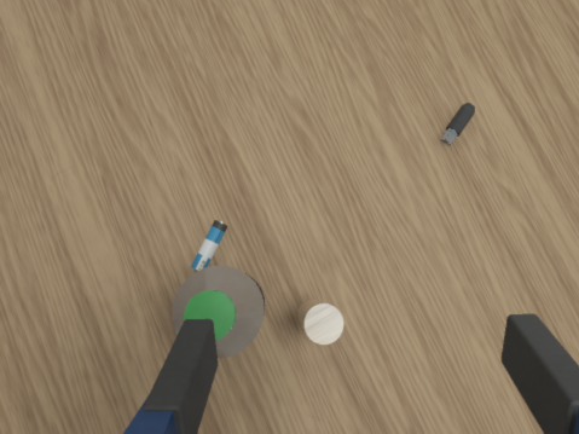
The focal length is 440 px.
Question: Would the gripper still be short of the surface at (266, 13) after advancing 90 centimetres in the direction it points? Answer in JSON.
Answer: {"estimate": false}

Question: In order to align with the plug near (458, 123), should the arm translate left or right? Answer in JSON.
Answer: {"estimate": "right"}

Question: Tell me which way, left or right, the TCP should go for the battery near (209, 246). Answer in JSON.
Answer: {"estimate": "left"}

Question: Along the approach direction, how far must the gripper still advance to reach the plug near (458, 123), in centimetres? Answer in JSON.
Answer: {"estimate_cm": 37.0}

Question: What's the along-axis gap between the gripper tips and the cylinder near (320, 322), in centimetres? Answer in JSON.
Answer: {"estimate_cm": 19.2}

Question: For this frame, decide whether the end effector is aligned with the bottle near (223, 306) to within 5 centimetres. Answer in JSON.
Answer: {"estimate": false}

